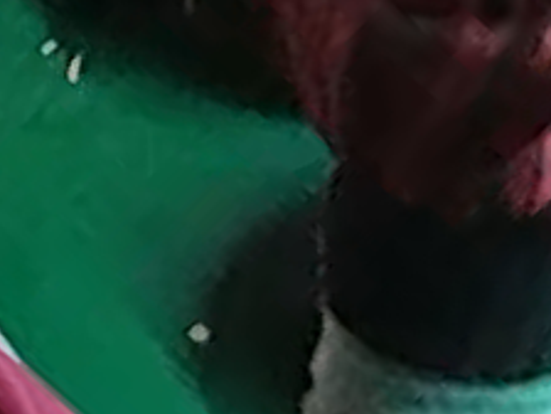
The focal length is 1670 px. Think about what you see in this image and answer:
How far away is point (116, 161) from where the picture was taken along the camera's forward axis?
0.672 metres

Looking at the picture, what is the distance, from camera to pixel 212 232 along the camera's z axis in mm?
651

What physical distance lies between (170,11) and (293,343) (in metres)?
0.156

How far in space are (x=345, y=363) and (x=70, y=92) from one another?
35.1 cm

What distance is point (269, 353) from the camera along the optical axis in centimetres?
62.0

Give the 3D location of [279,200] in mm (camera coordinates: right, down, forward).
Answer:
(1, -2, 652)

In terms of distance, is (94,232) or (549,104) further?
(94,232)

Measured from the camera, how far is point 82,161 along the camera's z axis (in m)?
0.672

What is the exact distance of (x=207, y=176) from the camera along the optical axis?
2.176ft

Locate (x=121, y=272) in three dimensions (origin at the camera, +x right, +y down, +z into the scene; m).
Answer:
(-0.059, 0.025, 0.644)

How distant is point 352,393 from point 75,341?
0.289m

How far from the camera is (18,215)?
2.157ft

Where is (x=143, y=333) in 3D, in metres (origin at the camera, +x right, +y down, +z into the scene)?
(-0.050, 0.048, 0.631)

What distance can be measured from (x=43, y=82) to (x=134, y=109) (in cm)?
4.0

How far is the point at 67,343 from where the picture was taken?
0.631m

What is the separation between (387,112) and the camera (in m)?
0.320

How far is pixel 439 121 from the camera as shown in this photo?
1.025 ft

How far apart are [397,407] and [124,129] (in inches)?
13.68
